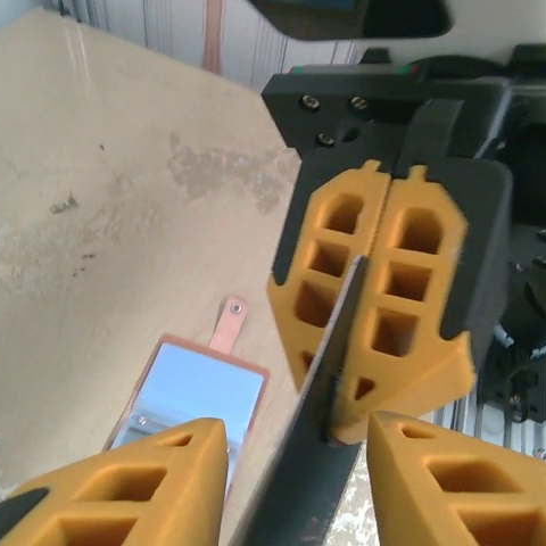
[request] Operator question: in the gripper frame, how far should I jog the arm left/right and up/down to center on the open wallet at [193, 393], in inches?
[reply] Shift 3.3 inches left and 7.5 inches down.
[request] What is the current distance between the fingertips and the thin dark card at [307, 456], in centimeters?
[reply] I estimate 1.2 centimeters.
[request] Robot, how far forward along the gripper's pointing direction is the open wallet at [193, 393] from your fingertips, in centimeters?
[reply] 22.8 centimeters along the approach axis.
